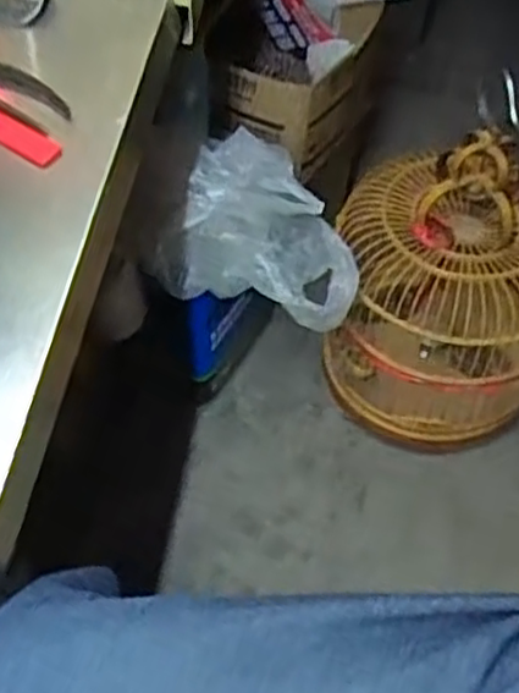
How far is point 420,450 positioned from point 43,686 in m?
1.064

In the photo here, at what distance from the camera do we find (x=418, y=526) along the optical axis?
4.325 feet

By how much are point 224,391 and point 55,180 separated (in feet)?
2.596

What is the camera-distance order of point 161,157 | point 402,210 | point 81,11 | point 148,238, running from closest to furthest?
point 81,11 → point 161,157 → point 148,238 → point 402,210

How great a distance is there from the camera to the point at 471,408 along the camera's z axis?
125.2cm

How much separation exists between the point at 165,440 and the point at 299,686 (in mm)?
1049

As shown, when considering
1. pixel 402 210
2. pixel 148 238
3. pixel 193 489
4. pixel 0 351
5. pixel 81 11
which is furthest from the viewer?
pixel 193 489

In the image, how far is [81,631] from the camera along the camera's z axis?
0.388 m

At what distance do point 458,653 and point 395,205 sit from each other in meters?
0.860

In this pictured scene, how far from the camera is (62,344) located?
1.784 ft

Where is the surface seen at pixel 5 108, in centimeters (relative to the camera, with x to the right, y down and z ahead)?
(-20.2, -18.9, 66.1)

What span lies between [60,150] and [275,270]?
442 millimetres

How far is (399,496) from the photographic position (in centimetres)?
133.6

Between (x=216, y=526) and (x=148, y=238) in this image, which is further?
(x=216, y=526)

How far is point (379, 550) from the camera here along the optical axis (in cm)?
128.2

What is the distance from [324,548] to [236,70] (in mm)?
701

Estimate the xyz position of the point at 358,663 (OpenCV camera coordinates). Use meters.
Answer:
(0.045, 0.144, 0.383)

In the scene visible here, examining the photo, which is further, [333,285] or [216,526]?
[216,526]

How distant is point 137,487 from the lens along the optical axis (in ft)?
4.672

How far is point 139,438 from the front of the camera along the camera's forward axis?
4.612 feet

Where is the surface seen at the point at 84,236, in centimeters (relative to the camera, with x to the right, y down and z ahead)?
(-12.3, -7.7, 58.5)

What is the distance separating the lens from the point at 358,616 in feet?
1.302

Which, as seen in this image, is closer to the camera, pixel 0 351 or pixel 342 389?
pixel 0 351
